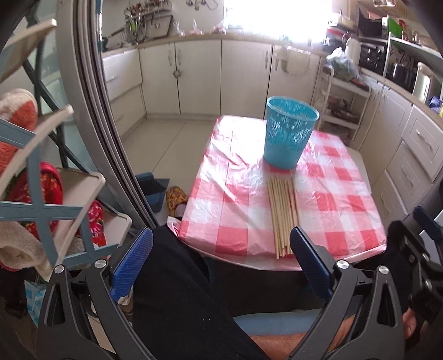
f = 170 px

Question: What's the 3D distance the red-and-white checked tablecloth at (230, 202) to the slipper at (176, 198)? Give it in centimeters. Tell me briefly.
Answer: Roughly 48.4 centimetres.

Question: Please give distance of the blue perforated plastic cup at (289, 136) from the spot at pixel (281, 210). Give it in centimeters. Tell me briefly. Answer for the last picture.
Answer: Best guess: 16.3 centimetres.

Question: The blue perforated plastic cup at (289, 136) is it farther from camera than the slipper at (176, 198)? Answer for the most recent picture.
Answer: no

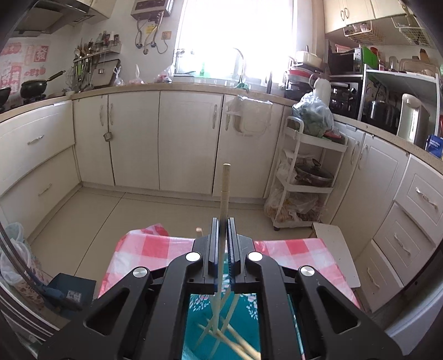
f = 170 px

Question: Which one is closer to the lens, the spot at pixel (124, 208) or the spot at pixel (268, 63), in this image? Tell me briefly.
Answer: The spot at pixel (124, 208), it seems.

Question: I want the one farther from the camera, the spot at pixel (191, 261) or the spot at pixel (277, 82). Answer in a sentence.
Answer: The spot at pixel (277, 82) is farther.

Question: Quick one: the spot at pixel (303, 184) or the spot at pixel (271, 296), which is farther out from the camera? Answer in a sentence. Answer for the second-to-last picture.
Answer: The farther one is the spot at pixel (271, 296).

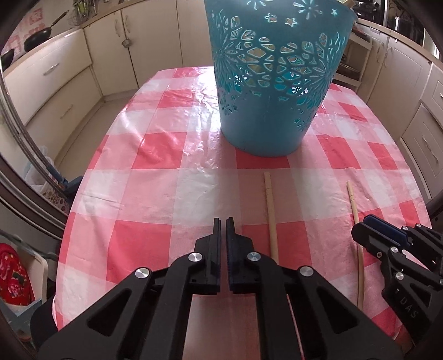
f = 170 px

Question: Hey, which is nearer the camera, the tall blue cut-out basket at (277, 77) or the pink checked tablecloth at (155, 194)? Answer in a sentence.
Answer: That's the tall blue cut-out basket.

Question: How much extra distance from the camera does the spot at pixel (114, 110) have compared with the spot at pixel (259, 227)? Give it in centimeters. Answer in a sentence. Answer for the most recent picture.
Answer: It's 88.5 centimetres deeper.

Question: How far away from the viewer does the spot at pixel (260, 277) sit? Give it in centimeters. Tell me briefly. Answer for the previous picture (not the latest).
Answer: Close to 6.1 centimetres.

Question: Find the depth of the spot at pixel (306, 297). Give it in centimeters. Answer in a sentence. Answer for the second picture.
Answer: I'd say 4.6 centimetres.

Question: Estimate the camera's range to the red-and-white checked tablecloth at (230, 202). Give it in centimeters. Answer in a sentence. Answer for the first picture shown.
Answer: I'd say 34.7 centimetres.

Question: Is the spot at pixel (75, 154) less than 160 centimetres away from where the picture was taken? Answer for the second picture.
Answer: yes

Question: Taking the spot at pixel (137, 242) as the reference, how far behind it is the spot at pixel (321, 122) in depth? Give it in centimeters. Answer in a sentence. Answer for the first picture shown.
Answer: It's 92.0 centimetres deeper.

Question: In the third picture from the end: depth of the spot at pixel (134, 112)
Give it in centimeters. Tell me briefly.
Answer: Roughly 130.1 centimetres from the viewpoint.

